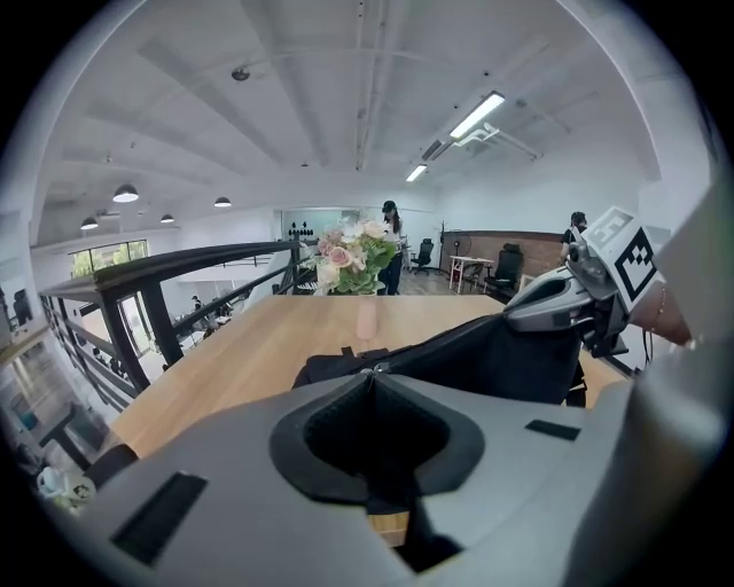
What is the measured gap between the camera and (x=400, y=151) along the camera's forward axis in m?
3.77

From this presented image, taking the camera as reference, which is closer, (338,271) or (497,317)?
(497,317)

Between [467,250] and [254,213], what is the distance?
648.0 centimetres

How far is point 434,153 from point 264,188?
16.678ft

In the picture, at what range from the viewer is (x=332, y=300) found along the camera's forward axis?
2.477 feet

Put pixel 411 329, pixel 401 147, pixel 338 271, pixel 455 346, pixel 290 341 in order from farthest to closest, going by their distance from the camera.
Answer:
pixel 401 147 → pixel 411 329 → pixel 290 341 → pixel 338 271 → pixel 455 346

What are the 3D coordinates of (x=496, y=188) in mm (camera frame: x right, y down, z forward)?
(2779, -2235, 2888)

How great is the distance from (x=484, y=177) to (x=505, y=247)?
5.848ft

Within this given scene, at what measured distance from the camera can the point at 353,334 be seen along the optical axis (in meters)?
0.49

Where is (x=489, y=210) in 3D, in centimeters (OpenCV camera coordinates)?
(274.1, -183.7, 320.3)

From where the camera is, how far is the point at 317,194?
202.98 inches

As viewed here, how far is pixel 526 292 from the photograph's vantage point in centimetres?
18.0

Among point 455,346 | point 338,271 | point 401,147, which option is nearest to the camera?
point 455,346

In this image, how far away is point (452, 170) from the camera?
394.4 centimetres

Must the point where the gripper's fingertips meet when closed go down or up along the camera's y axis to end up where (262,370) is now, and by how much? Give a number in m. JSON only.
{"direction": "down", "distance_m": 0.120}

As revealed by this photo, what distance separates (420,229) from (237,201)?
6.03 metres

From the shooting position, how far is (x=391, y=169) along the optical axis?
4.84 meters

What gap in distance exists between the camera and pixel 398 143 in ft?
11.17

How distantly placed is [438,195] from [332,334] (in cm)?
610.3

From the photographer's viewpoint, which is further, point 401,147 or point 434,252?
point 434,252

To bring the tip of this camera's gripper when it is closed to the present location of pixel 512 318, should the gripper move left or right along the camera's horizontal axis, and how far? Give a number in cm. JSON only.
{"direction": "right", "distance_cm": 15.8}

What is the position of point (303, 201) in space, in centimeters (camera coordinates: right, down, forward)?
(-210.5, -299.9, 513.5)

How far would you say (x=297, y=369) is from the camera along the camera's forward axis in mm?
340

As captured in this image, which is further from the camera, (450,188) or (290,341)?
(450,188)

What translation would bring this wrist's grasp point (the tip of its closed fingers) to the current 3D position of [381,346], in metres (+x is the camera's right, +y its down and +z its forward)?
(0.029, 0.089, 0.324)

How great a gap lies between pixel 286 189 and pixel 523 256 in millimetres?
6619

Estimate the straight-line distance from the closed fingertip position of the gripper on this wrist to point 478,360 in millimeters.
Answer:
127
